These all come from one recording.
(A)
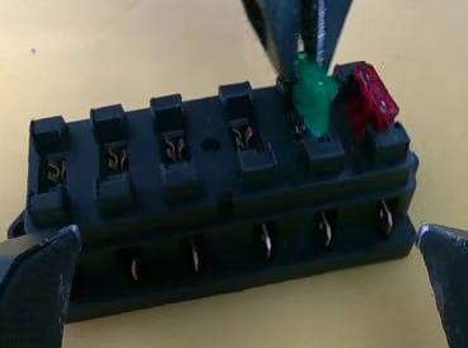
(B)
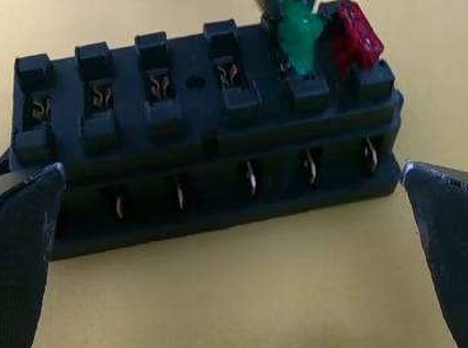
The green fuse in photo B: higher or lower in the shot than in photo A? higher
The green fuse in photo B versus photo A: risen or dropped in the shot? risen
